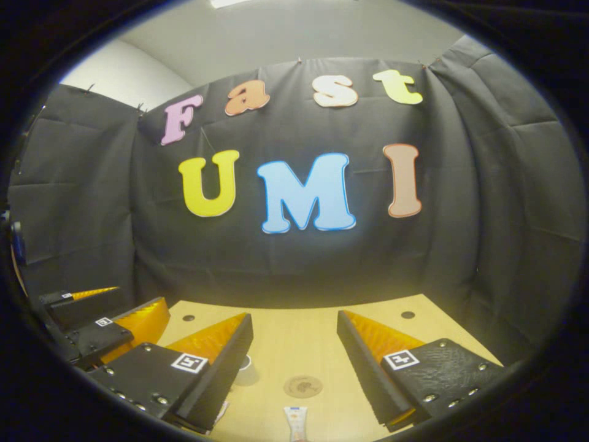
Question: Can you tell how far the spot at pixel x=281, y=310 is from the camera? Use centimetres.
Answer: 69.1 centimetres

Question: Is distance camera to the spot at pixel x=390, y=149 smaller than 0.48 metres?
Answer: nope

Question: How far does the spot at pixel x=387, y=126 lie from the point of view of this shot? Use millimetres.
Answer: 638 millimetres

